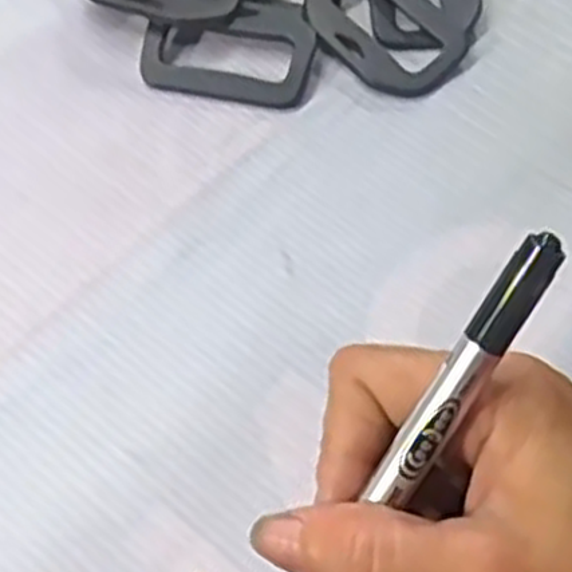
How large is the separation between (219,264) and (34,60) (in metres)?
0.113

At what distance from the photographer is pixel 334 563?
0.726ft

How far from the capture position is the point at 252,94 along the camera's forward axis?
36.2cm

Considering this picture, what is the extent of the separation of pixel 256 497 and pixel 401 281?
86 mm

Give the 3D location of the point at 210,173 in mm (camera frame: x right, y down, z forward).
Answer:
(-26, -38, 347)

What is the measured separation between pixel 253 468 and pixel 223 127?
0.128 m

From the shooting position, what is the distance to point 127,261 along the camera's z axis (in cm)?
32.9

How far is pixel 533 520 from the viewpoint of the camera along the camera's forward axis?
0.703ft

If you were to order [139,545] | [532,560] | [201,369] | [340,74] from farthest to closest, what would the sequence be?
[340,74] → [201,369] → [139,545] → [532,560]

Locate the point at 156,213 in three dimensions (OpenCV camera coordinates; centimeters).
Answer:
(-4.3, -2.4, 33.9)

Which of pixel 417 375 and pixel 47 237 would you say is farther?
pixel 47 237

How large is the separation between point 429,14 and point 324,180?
0.083 m

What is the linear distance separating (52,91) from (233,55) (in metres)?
0.067

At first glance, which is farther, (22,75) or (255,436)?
(22,75)

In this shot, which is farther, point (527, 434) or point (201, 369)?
point (201, 369)

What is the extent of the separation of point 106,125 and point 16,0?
7.1 centimetres

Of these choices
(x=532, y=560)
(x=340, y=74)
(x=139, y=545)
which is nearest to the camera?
(x=532, y=560)

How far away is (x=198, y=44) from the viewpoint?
14.87 inches

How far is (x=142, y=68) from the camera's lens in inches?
14.54

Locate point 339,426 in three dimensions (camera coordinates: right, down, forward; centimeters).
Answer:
(1.3, 3.3, 23.6)

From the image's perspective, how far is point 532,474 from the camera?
0.715ft

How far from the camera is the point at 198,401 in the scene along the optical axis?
303mm

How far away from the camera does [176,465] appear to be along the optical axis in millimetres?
292
